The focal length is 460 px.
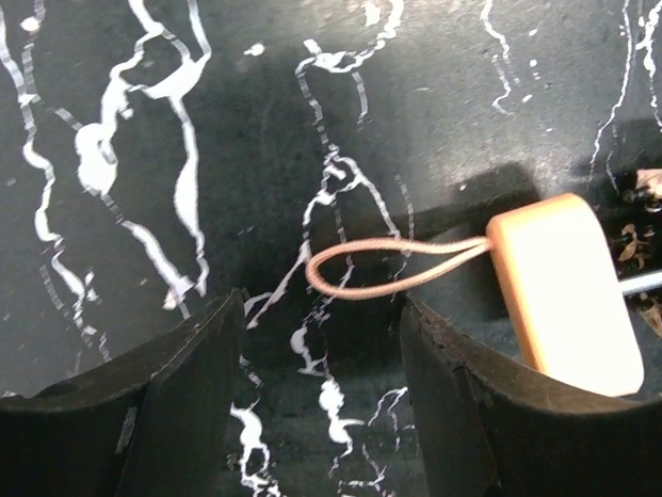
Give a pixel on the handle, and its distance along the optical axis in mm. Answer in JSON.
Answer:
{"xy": [564, 291], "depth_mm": 114}

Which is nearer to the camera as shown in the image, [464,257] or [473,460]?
[473,460]

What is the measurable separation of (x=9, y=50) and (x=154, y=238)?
0.064m

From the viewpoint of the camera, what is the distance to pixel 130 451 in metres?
0.064

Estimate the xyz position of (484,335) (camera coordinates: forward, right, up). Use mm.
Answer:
(156, 52, -29)

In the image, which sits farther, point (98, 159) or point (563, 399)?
point (98, 159)

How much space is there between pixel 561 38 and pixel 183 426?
0.132 meters

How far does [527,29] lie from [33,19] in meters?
0.132

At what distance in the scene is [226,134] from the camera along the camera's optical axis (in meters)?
0.132

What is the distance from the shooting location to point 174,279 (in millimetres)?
149

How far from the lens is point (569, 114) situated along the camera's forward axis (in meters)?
0.130

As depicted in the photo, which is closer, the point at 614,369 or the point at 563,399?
the point at 563,399

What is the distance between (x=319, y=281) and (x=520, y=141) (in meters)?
0.073

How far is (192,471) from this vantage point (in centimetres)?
9.4

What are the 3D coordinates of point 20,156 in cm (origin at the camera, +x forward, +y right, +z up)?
(13.5, -9.2, 2.7)

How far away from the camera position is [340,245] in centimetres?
14.4

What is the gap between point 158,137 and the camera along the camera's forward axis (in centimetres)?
13.3

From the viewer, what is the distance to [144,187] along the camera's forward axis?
0.453ft
